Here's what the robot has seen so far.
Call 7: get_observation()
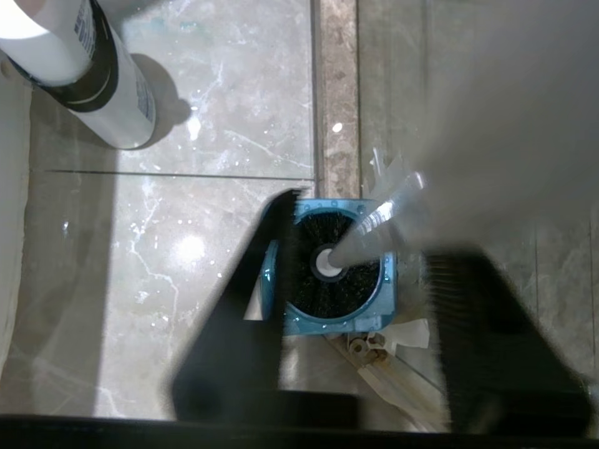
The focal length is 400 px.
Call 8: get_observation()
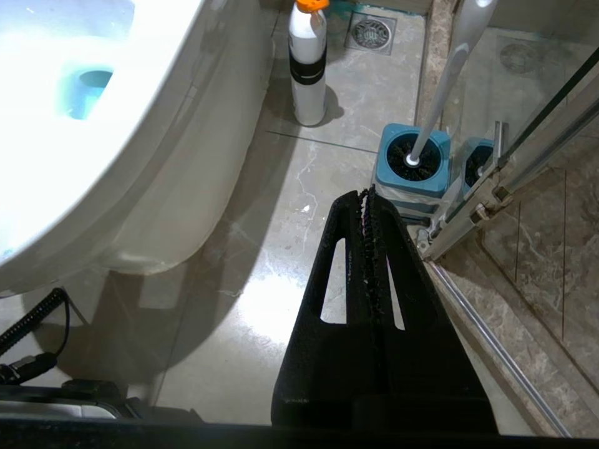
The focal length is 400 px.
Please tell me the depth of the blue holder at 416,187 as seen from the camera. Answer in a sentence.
Looking through the camera, the blue holder at 416,187 is about 54.6 cm away.
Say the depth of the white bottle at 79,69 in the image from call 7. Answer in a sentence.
The white bottle at 79,69 in the image from call 7 is at a depth of 27.0 cm.
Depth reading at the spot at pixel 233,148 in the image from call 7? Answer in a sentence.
The range from the camera to the spot at pixel 233,148 in the image from call 7 is 46.9 cm.
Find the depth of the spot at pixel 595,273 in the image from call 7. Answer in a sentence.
The range from the camera to the spot at pixel 595,273 in the image from call 7 is 50.9 cm.
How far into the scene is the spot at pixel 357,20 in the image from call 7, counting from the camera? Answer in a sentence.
The distance between the camera and the spot at pixel 357,20 in the image from call 7 comes out to 45.5 cm.
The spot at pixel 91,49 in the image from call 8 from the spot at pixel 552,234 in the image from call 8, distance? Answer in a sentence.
The straight-line distance between the spot at pixel 91,49 in the image from call 8 and the spot at pixel 552,234 in the image from call 8 is 77.3 cm.
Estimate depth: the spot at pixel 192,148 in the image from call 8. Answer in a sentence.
From the look of it, the spot at pixel 192,148 in the image from call 8 is 55.8 cm from the camera.
